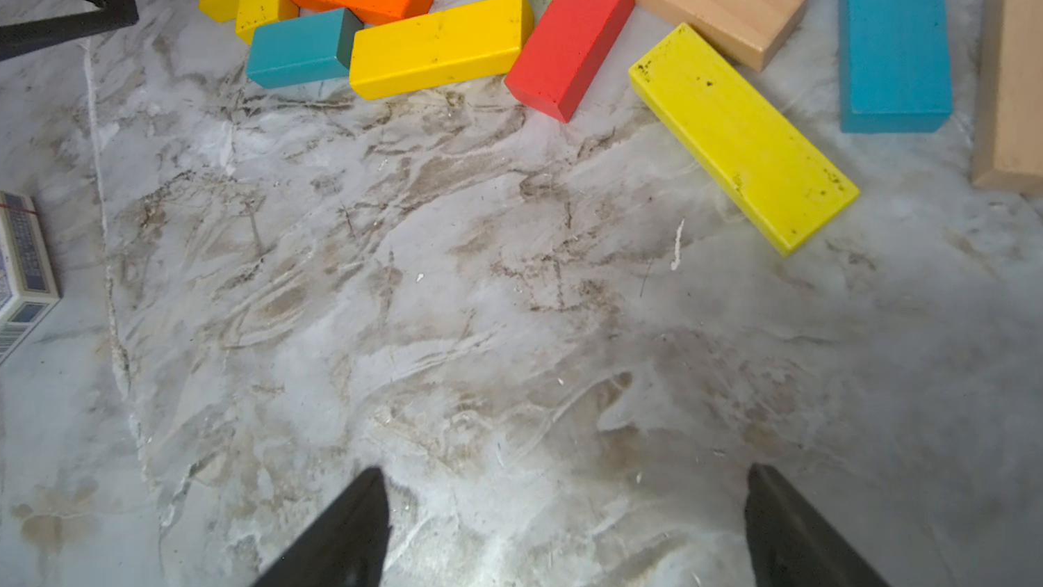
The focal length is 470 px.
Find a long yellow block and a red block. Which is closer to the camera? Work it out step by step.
Long yellow block: pixel (780, 180), depth ≈ 15.8 cm
Red block: pixel (572, 41), depth ≈ 19.7 cm
Comparison: 15.8 < 19.7
Answer: long yellow block
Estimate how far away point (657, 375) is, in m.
0.167
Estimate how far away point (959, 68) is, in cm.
16.4
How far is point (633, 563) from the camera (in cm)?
15.3
